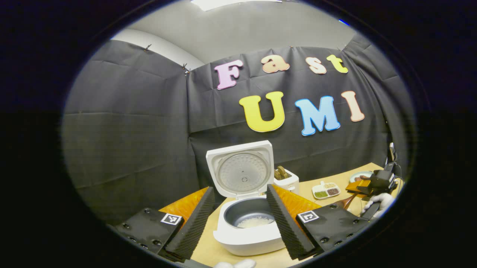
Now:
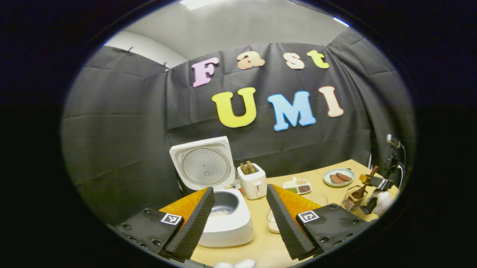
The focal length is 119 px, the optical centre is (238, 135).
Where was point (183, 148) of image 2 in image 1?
[222, 153]
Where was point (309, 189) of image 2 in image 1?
[337, 192]
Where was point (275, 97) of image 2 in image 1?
[302, 102]
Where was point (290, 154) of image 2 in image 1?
[317, 158]
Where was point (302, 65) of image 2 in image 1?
[324, 70]
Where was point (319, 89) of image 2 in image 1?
[342, 94]
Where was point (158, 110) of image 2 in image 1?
[180, 113]
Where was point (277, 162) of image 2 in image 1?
[306, 167]
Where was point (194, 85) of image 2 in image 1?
[219, 87]
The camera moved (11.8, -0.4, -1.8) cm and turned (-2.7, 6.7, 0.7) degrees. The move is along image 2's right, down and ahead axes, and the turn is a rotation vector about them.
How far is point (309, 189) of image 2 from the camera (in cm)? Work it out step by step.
Match in image 1: (337, 192)
Lens distortion: too large to triangulate
Estimated depth ≈ 52.8 cm
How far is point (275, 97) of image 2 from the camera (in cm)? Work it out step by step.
Match in image 1: (302, 102)
Lens distortion: too large to triangulate
Estimated depth ≈ 88.0 cm
